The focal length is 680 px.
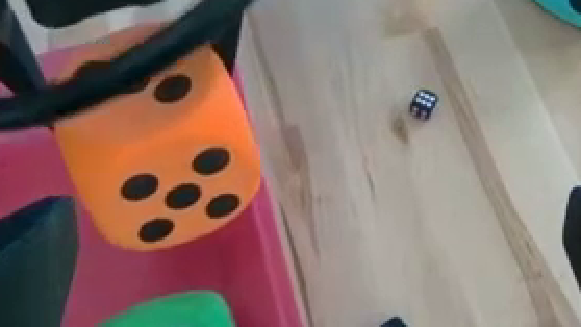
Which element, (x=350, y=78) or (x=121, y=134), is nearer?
(x=121, y=134)

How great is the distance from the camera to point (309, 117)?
431 mm

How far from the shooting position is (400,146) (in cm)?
42.0

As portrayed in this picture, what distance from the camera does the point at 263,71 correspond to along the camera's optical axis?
1.467 feet

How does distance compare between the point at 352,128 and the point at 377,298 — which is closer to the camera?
the point at 377,298

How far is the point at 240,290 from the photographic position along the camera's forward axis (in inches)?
15.28

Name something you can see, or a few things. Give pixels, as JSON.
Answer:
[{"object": "orange die", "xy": [157, 153]}]

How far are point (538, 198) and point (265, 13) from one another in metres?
0.214

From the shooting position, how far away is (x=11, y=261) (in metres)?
0.084

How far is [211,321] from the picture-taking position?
30.4cm

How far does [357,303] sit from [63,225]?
299mm

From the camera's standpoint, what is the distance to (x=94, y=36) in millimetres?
467

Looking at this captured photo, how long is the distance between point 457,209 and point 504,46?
0.121 metres

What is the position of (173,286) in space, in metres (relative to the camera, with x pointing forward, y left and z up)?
(0.391, 0.067, -0.070)

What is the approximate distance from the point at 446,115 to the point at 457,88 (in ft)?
0.070

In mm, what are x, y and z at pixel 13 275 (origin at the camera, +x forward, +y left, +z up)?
(84, 34, -14)

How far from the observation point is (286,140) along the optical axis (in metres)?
0.426
